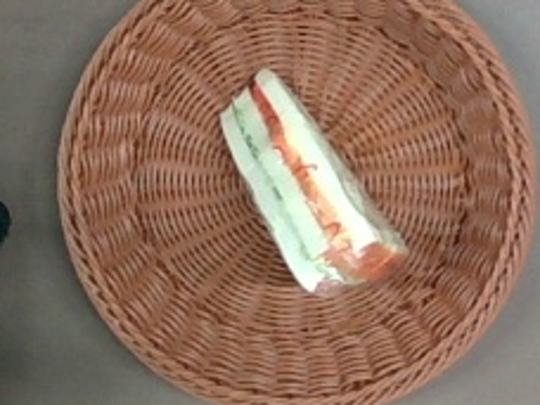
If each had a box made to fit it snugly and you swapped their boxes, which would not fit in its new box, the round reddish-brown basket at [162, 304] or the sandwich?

The round reddish-brown basket.

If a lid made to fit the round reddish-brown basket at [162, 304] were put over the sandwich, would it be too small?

No.

